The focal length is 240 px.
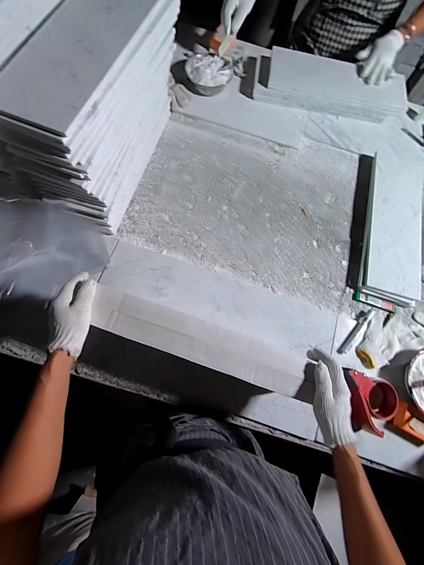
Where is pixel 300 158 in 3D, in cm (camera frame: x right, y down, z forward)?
(28.7, -40.4, 77.7)

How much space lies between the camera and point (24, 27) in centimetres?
43.7

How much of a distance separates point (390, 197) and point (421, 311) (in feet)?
1.105

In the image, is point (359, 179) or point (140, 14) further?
point (359, 179)

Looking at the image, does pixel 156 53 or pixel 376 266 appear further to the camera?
pixel 376 266

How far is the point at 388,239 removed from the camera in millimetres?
681

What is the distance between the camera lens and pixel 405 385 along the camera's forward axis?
58.2 centimetres

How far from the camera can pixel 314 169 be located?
2.522 ft

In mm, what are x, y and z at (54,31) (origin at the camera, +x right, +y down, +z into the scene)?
(-291, -464, 441)

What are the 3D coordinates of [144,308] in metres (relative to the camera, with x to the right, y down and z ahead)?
(-0.125, 0.047, 0.439)

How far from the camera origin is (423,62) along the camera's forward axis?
1.463 metres

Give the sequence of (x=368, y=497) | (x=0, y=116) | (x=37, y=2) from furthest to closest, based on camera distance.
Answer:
(x=37, y=2)
(x=0, y=116)
(x=368, y=497)

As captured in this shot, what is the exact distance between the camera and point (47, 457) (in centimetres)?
32.3

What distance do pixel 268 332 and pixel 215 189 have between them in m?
0.442

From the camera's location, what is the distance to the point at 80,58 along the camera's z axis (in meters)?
0.422

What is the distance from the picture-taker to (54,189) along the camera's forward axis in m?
0.528

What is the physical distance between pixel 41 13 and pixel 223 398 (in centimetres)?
86.6

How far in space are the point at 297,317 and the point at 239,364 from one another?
10.71 inches

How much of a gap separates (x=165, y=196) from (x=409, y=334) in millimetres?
758

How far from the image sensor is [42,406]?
1.098ft

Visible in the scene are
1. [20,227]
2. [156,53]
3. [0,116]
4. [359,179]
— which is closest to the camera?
[0,116]

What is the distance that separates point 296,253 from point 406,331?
0.346 meters

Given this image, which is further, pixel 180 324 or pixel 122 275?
pixel 122 275
